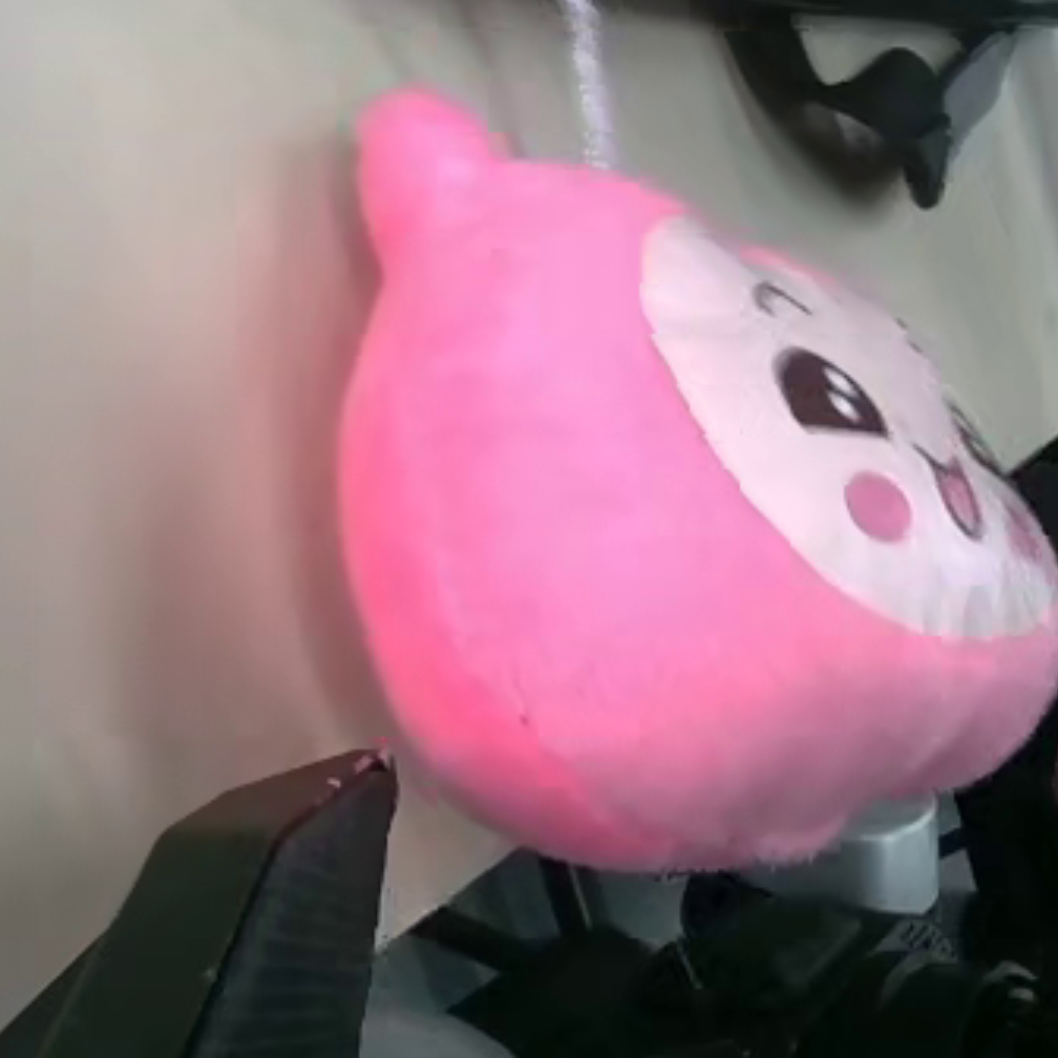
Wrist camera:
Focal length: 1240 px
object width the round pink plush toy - 3 inches
